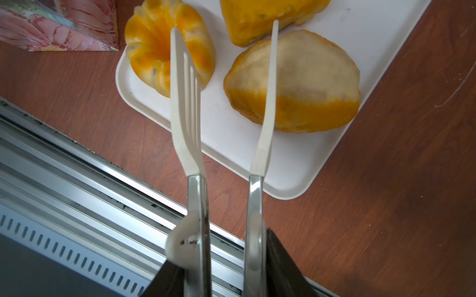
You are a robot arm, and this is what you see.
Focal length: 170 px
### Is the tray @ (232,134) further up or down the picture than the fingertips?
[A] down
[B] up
[B] up

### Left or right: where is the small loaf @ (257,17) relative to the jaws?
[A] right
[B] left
[A] right

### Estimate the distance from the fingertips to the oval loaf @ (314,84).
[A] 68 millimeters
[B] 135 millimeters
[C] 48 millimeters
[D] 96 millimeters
[B] 135 millimeters

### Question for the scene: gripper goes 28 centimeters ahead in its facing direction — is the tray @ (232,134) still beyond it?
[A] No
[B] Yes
[A] No

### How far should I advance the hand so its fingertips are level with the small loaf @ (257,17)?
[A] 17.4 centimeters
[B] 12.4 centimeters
[B] 12.4 centimeters

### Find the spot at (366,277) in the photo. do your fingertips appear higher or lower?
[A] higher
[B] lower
[A] higher

